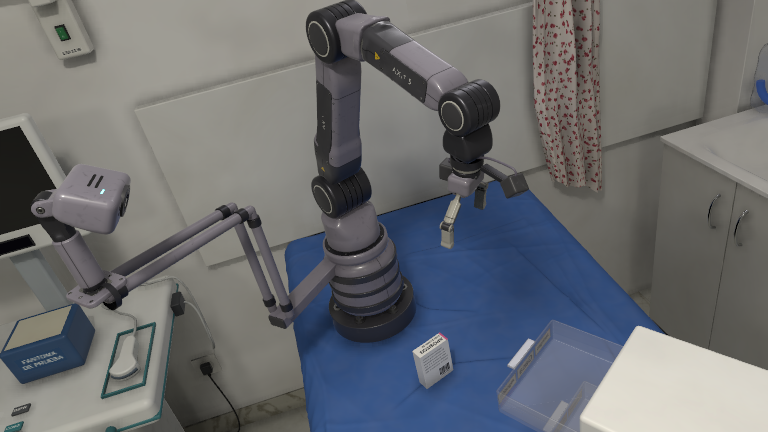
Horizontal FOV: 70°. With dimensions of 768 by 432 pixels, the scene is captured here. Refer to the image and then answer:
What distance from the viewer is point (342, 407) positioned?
1.086 m

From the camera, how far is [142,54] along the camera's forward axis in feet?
4.648

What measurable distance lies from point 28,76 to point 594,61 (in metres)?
1.575

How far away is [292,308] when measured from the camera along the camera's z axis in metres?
1.040

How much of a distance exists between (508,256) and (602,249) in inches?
37.16

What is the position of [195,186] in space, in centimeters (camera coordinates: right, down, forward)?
(-55.0, -8.6, 158.6)

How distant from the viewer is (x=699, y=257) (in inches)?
67.60

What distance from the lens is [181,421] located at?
205.2 cm

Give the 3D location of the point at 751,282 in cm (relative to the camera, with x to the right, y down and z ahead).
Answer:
(103.4, 18.7, 153.1)

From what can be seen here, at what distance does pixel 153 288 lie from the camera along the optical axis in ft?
4.930

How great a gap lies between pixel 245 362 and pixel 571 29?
155.1cm

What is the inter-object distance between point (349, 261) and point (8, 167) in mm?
811

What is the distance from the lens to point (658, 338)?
0.698m

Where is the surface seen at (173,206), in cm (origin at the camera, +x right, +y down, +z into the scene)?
(-63.3, -2.9, 163.6)

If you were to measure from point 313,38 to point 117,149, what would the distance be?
93.0 cm

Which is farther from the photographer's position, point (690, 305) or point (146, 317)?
point (690, 305)

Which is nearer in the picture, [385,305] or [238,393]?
[385,305]

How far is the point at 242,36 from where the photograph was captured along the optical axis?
4.772ft

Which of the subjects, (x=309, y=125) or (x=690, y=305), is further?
(x=690, y=305)

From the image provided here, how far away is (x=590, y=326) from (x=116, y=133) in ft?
4.275

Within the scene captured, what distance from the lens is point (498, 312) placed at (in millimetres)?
1224

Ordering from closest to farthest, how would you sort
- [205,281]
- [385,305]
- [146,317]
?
[385,305], [146,317], [205,281]

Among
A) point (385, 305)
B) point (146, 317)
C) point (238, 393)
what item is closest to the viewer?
point (385, 305)
